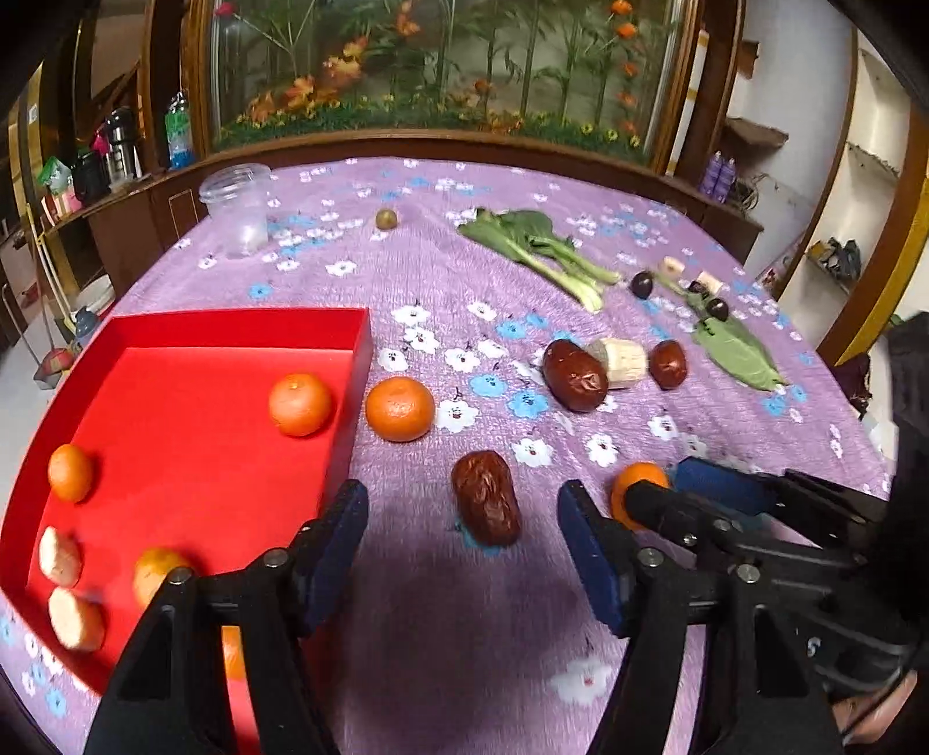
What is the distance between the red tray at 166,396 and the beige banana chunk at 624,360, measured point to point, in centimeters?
Best guess: 29.3 cm.

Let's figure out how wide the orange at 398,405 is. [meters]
I'd estimate 0.033 m.

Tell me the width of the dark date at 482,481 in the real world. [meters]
0.025 m wide.

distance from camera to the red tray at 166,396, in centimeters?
It's 17.4 cm away.

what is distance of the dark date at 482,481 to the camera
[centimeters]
The depth is 14.4 cm.

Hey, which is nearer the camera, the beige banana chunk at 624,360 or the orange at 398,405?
the orange

